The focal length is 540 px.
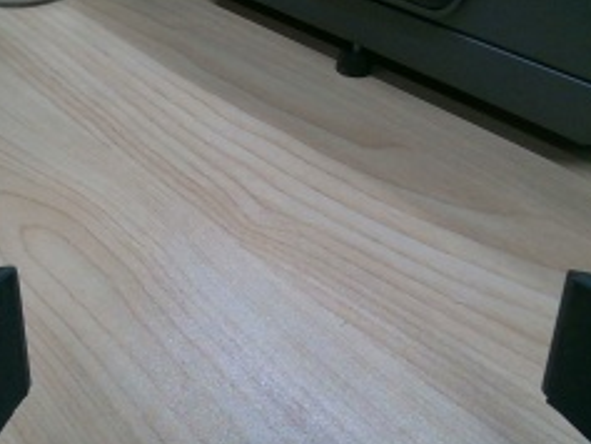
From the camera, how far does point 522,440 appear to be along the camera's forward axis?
0.557 ft

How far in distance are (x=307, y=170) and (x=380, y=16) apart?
12.1cm

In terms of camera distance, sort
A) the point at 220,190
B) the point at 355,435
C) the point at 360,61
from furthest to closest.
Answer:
the point at 360,61 > the point at 220,190 > the point at 355,435

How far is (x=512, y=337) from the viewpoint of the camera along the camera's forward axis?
201 mm

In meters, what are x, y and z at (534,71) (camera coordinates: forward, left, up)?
(0.281, -0.116, 0.073)

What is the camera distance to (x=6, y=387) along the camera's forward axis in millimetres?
83

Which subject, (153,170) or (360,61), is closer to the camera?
(153,170)

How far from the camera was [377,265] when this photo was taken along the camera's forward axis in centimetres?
22.2

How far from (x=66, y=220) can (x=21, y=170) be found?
46 millimetres

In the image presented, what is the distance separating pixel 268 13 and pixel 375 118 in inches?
6.50

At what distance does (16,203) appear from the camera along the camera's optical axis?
0.224 m

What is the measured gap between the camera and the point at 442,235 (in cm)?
24.0

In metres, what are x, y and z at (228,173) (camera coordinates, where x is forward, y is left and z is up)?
(0.258, 0.032, 0.023)

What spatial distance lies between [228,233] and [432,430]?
10.8cm

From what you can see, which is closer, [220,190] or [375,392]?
[375,392]

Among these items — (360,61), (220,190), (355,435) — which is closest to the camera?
(355,435)

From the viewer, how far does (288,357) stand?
0.596 feet

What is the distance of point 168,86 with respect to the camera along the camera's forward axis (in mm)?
319

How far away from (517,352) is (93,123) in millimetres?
224

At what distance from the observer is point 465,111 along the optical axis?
0.328 meters

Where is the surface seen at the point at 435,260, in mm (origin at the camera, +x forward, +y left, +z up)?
(227, -56, -16)

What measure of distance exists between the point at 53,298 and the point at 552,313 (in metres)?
0.185

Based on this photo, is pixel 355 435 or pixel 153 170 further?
pixel 153 170
